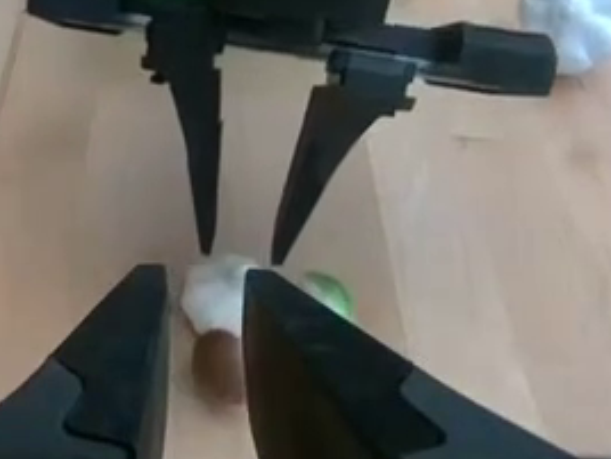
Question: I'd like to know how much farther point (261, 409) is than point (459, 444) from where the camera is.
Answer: 1.3 inches

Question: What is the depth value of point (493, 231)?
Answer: 14.6 inches

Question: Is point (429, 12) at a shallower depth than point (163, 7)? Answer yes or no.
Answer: No

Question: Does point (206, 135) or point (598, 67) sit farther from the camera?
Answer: Point (598, 67)

